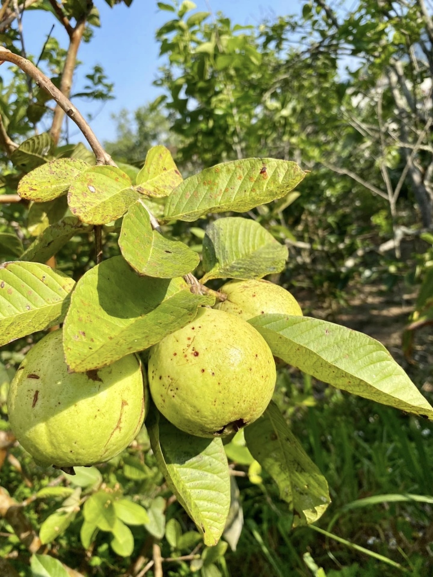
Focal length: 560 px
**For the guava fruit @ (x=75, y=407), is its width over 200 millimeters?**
no

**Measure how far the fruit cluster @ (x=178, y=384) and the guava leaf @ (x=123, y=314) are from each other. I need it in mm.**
The distance is about 46 millimeters.

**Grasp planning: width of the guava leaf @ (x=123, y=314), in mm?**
Around 47 millimeters, I'd say.

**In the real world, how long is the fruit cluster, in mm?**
It comes to about 161 millimeters.

